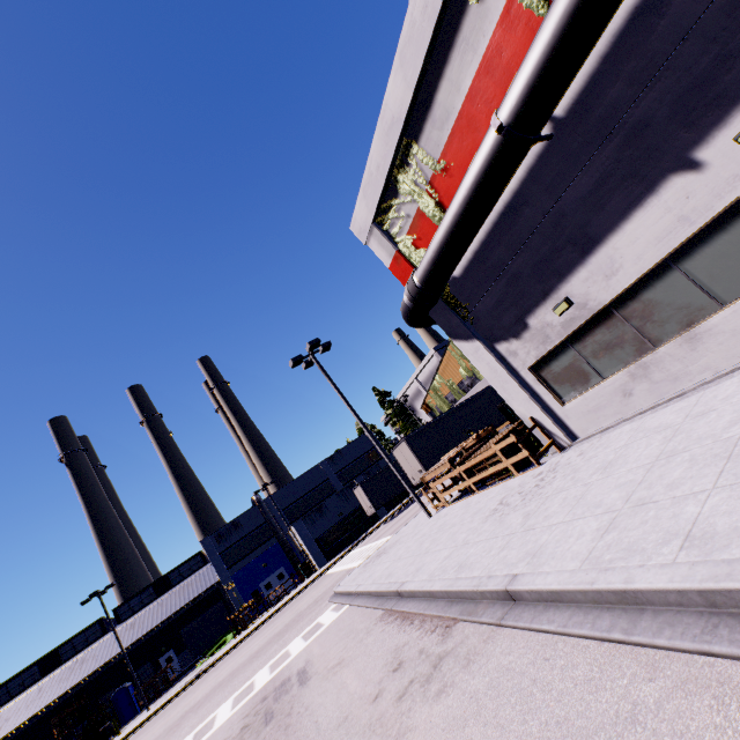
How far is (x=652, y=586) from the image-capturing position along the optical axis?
3469 mm

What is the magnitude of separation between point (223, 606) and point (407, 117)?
53.5 meters

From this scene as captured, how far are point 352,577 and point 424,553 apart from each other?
7.45 m

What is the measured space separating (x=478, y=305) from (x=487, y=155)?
458 centimetres

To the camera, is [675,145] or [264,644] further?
[264,644]

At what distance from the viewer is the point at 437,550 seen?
10367 millimetres

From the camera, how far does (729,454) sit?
15.0 feet

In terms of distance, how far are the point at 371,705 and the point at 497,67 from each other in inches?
503

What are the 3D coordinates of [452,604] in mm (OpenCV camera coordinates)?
(1548, 4385, 6930)

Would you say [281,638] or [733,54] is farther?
[281,638]

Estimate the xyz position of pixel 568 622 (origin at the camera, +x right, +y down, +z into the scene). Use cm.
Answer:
(225, 287, 421)

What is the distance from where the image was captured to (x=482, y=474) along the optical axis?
42.9 feet

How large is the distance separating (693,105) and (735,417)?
5.36 meters

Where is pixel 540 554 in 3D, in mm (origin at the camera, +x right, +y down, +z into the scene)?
(2638, 2852, 5723)

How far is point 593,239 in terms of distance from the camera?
8.43 meters

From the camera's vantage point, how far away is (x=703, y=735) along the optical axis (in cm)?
242

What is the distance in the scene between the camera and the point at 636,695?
9.77 feet

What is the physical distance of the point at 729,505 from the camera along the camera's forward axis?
3746mm

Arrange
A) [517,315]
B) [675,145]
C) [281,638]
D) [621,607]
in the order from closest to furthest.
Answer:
[621,607] → [675,145] → [517,315] → [281,638]

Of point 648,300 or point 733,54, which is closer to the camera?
point 733,54

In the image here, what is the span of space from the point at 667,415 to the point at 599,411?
9.53 feet

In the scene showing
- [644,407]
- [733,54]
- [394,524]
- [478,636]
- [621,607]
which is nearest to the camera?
[621,607]

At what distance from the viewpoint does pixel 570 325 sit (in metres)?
9.71
